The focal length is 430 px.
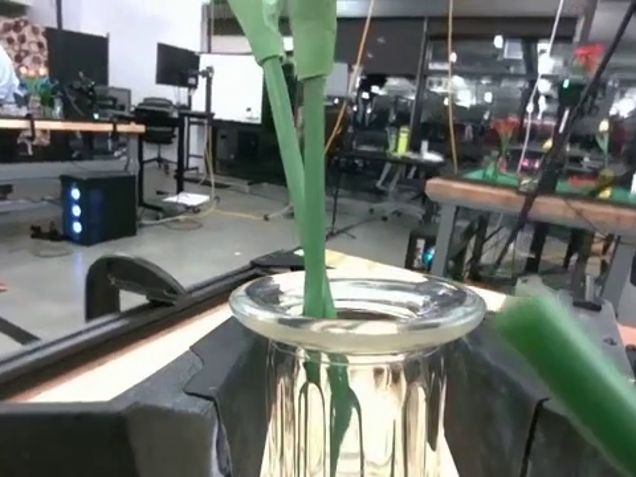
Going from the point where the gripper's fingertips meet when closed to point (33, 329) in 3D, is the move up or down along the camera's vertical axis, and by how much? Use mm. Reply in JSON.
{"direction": "down", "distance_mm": 370}

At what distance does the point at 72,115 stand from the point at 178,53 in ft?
3.31

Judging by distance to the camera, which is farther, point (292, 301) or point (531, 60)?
point (531, 60)

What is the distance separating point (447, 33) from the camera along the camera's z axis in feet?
14.29

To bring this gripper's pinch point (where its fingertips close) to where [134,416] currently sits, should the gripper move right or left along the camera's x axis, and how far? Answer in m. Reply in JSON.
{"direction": "left", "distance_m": 0.024}

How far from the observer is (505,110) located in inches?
168.41

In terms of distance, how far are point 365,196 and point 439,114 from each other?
1117 millimetres

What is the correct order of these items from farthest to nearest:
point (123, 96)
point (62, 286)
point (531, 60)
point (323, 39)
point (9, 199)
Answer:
point (531, 60)
point (123, 96)
point (9, 199)
point (62, 286)
point (323, 39)

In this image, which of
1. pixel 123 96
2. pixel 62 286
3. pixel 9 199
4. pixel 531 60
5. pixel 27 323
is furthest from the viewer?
pixel 531 60

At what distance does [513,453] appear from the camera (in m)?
0.07

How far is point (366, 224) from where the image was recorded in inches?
171.67

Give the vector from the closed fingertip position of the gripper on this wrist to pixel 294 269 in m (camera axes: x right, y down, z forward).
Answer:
(-0.033, 0.014, 0.354)

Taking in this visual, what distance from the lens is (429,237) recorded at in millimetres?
2263

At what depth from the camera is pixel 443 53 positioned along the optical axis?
4.45 meters

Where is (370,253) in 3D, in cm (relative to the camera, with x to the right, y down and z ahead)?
(40.9, 12.0, 338.9)

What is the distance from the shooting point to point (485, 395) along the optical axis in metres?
0.07

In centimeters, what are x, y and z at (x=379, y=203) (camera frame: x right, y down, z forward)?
(65.8, -37.5, 463.0)

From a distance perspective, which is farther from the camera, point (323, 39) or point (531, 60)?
point (531, 60)

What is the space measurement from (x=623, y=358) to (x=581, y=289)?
14.7 cm

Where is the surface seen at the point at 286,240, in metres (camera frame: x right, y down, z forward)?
(-0.254, 0.017, 3.491)

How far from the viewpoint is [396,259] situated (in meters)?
3.34

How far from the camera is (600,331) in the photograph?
0.38 meters

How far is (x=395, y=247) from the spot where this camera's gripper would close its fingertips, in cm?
358.2

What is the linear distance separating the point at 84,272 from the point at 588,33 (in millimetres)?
4540

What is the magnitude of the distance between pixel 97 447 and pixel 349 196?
4701 mm

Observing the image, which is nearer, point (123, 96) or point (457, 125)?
point (123, 96)

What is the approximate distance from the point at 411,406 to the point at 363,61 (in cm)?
501.5
